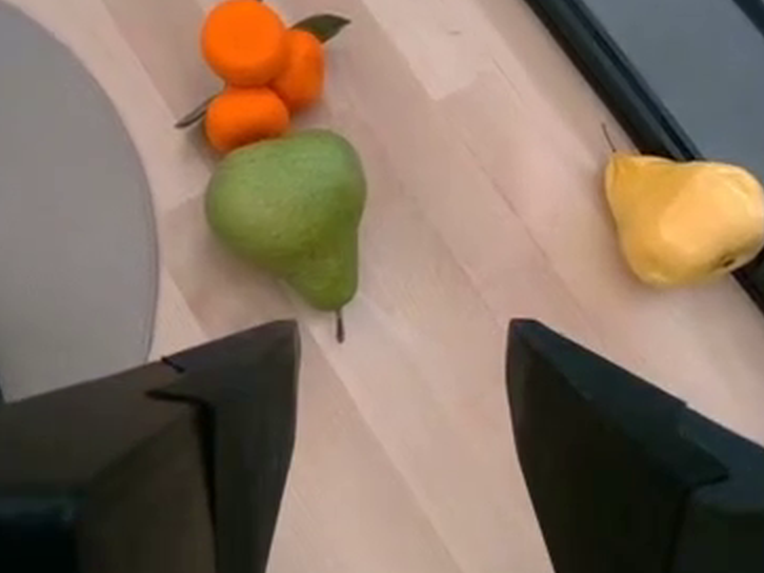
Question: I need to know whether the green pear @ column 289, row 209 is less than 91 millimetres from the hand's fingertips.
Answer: Nope.

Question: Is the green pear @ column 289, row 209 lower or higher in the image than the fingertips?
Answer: Higher.

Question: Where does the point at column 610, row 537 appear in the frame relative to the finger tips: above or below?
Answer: Below.

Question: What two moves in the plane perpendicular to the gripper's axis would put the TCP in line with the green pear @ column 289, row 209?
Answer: 29 millimetres to the left, 40 millimetres down.

